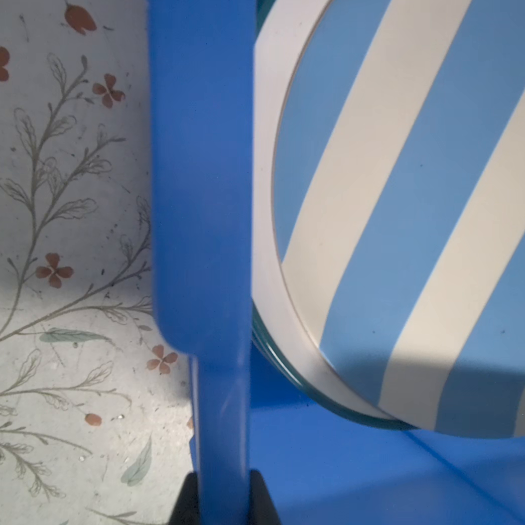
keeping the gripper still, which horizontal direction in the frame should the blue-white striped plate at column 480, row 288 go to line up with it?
left
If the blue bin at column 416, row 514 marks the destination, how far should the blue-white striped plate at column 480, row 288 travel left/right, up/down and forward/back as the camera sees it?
left: 0.042 m, then down: 0.072 m, then back: 0.026 m
